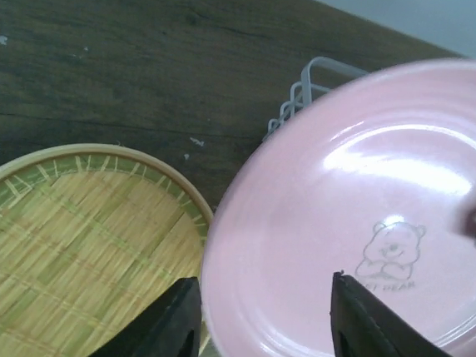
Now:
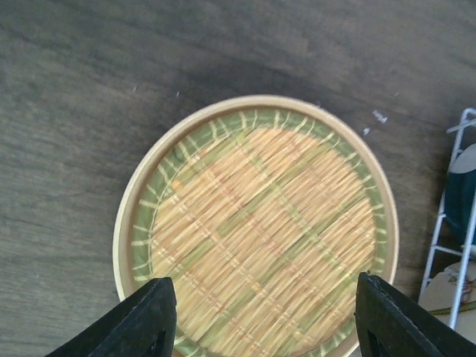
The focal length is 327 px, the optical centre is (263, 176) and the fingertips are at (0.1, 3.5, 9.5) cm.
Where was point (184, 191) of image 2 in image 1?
out of view
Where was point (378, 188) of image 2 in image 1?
[193, 202]
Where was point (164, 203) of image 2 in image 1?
out of view
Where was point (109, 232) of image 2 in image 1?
out of view
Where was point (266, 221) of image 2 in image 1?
[93, 258]
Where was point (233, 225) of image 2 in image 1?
[56, 269]
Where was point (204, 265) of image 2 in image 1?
[29, 316]
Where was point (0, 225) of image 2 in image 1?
out of view
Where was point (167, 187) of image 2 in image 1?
out of view
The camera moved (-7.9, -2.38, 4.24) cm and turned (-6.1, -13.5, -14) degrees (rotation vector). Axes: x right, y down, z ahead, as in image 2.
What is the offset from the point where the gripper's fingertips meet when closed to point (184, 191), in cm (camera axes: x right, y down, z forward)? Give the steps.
Match in image 1: out of view, so can't triangulate
Depth ≈ 21.0 cm
Right of the camera = (x - centre x) * depth / focal length = (184 - 263) * 21.0 / 327 = -5.1 cm
Down from the camera = (y - centre y) * depth / focal length = (191 - 176) * 21.0 / 327 = 1.0 cm
From the fingertips = (right, down, depth) - fingertips = (-5.1, 1.0, 21.0) - (0.1, 3.5, 9.5) = (-5.2, -2.5, 11.5) cm
Would closing now pinch that exact spot? no
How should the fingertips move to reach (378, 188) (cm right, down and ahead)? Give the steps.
Match in image 1: (193, 202)
Lens distortion: small
Corrected for the turn = (193, 202) rotated by (6.1, 13.5, 14) degrees = (271, 159)
Parallax in x = 271 - 378 = -107 px
Pixels from centre = 271 - 263 = 8 px
Depth = (focal length * move right - pixels from centre * move ahead) / parallax = (327 * (-7.9) - 8 * 4.24) / (-107) = (-2583.3 - 33.92) / (-107) = -2617.22 / (-107) = 24.5 cm
Right of the camera = (x - centre x) * depth / focal length = (378 - 263) * 24.5 / 327 = 8.6 cm
Down from the camera = (y - centre y) * depth / focal length = (188 - 176) * 24.5 / 327 = 0.9 cm
From the fingertips = (right, down, depth) - fingertips = (8.6, 0.9, 24.5) - (0.1, 3.5, 9.5) = (8.5, -2.6, 15.0) cm
Would closing now pinch that exact spot? no
